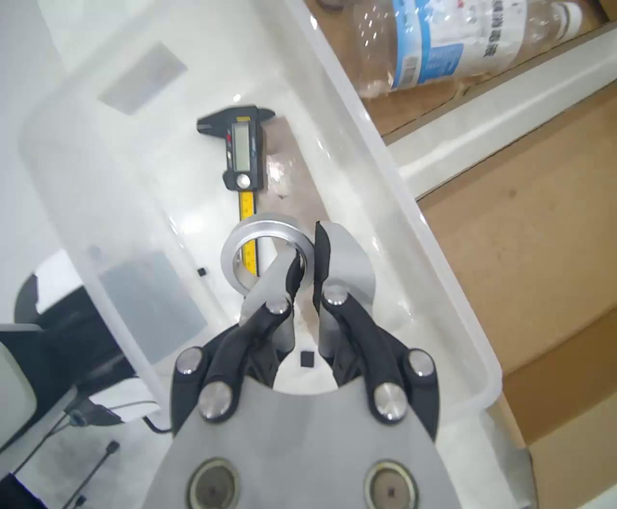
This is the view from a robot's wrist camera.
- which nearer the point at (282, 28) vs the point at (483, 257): point at (282, 28)
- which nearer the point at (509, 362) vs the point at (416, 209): point at (416, 209)
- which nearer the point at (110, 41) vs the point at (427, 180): point at (110, 41)
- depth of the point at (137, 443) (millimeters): 1066
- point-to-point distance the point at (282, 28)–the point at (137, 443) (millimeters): 1697
